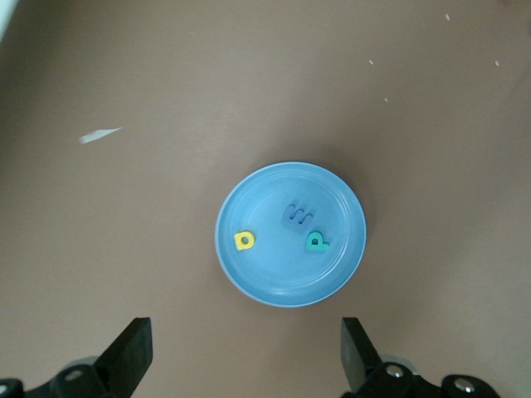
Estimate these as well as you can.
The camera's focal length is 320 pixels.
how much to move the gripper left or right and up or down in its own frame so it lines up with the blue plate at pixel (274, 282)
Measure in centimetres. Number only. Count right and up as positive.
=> (1.8, -7.3)
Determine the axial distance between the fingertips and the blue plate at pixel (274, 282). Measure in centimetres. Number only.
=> 27.6
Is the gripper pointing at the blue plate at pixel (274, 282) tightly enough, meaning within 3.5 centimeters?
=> no
